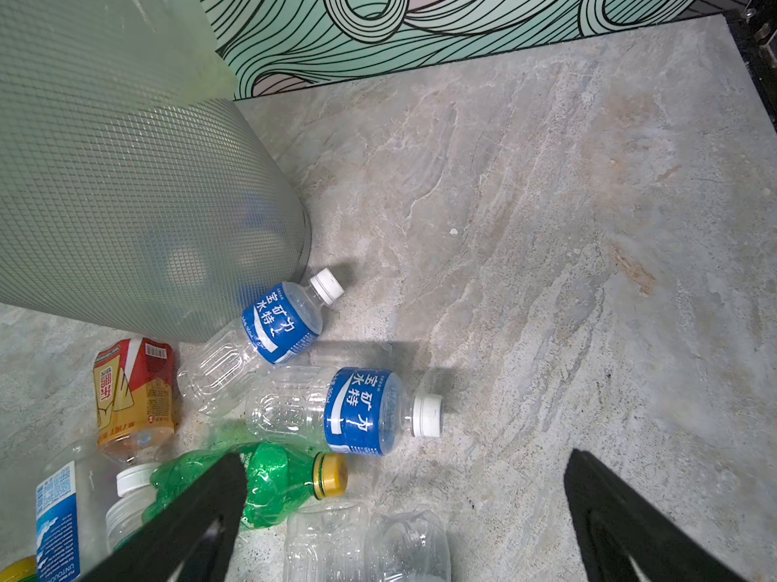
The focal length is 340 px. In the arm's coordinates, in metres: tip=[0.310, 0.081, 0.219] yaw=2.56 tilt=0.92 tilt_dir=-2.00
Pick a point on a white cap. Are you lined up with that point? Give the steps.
White cap: at (428, 415)
Going straight down, the gripper lands at: (451, 454)
Gap right in the image ≈ -0.013 m
Gap up in the image ≈ 0.026 m
Image right, in the arm's axes = (cos(yaw), sin(yaw)) = (cos(2.56), sin(2.56)) = (-0.836, 0.549)
Image up, in the arm's axes = (-sin(yaw), cos(yaw)) = (-0.549, -0.836)
Move = gap right × image right + gap up × image up = -0.013 × (-0.836, 0.549) + 0.026 × (-0.549, -0.836) = (-0.003, -0.029) m
Goal = tip + move = (0.310, 0.081) + (-0.003, -0.029) = (0.307, 0.052) m
Distance to move = √((-0.003)² + (-0.029)²) = 0.029 m
Lined up (within 0.02 m)? 0.029 ≥ 0.02, so no
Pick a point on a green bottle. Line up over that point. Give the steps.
Green bottle: at (292, 475)
Going straight down, the gripper lands at: (451, 454)
Gap right in the image ≈ -0.122 m
Gap up in the image ≈ -0.012 m
Image right, in the arm's axes = (cos(yaw), sin(yaw)) = (cos(2.56), sin(2.56)) = (-0.836, 0.549)
Image up, in the arm's axes = (-sin(yaw), cos(yaw)) = (-0.549, -0.836)
Move = gap right × image right + gap up × image up = -0.122 × (-0.836, 0.549) + (-0.012) × (-0.549, -0.836) = (0.109, -0.057) m
Goal = tip + move = (0.310, 0.081) + (0.109, -0.057) = (0.419, 0.024) m
Distance to move = √(0.109² + (-0.057)²) = 0.123 m
Lined up before the move (within 0.02 m)? 0.123 ≥ 0.02, so no
